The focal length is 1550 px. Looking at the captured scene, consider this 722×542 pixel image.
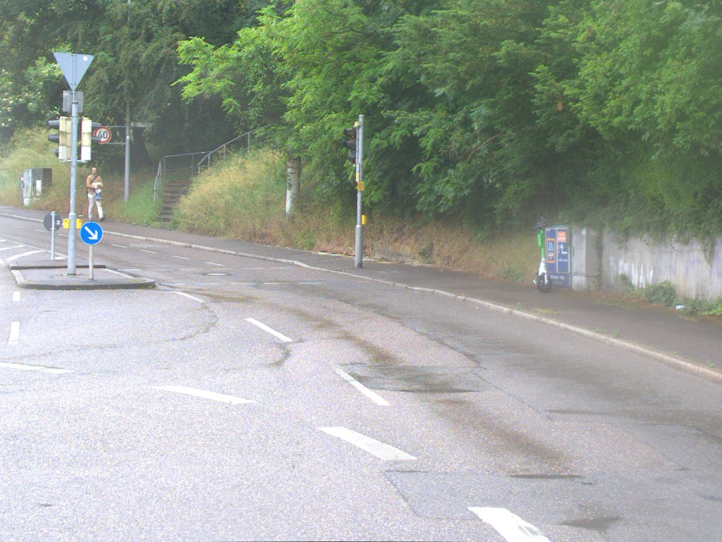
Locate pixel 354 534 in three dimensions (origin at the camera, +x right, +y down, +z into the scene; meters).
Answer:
(-0.03, 1.32, 7.78)

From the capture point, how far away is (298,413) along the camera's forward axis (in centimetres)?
1251

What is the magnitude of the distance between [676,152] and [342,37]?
53.5ft

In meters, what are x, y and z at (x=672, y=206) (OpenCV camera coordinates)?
(4.82, -1.00, 24.01)

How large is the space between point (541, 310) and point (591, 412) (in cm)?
1016

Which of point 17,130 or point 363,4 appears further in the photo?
point 17,130

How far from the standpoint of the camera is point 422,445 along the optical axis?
10811 millimetres

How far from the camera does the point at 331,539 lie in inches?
302

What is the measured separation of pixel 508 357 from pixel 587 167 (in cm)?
1030

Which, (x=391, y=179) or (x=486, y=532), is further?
(x=391, y=179)

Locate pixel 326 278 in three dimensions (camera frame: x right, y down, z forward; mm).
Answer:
(-692, 145, 31561)

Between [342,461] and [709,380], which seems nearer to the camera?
[342,461]

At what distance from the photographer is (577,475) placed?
32.5ft

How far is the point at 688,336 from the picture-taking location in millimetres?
18841

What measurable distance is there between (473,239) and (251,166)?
15.7 m

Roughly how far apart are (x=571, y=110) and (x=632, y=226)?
252 cm

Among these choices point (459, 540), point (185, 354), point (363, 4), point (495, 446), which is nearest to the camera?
point (459, 540)

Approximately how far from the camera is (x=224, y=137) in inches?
2133

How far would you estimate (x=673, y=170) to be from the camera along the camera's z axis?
76.7ft

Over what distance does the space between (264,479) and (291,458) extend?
790mm

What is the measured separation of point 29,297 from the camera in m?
25.1

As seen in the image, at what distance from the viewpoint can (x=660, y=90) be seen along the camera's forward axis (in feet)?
66.4

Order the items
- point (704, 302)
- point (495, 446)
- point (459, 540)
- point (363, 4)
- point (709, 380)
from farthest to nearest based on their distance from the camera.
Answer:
1. point (363, 4)
2. point (704, 302)
3. point (709, 380)
4. point (495, 446)
5. point (459, 540)
